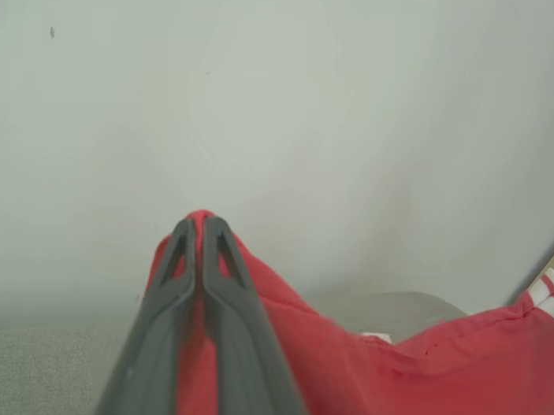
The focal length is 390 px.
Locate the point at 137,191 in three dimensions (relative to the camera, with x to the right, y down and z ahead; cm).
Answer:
(-16.6, -2.0, 43.6)

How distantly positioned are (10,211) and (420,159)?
65.2 cm

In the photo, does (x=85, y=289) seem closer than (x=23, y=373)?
No

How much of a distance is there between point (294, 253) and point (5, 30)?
50.8cm

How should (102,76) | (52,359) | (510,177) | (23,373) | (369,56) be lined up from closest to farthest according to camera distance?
(23,373) → (52,359) → (102,76) → (369,56) → (510,177)

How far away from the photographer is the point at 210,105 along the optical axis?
44.6 centimetres

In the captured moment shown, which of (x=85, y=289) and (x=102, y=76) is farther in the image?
(x=85, y=289)

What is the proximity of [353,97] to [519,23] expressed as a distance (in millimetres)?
356

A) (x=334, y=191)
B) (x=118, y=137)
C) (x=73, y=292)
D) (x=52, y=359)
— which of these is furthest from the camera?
(x=334, y=191)

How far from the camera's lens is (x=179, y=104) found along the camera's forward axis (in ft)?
1.38

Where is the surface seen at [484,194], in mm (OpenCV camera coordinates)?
(442, -28, 929)

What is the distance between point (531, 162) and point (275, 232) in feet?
2.22

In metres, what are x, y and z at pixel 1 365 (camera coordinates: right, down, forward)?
(-0.229, 0.135, 0.274)

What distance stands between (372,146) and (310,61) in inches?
7.70

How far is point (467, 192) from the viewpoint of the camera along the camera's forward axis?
2.901 feet

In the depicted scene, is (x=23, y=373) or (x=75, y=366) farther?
(x=75, y=366)

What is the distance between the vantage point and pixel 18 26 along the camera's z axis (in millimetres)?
297

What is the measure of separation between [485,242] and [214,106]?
859 millimetres

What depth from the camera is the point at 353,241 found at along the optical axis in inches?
28.92

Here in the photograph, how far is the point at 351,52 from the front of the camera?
536 mm

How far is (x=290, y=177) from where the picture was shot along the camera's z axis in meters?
0.57

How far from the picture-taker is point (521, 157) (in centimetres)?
94.1

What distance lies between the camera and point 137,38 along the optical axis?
365 mm
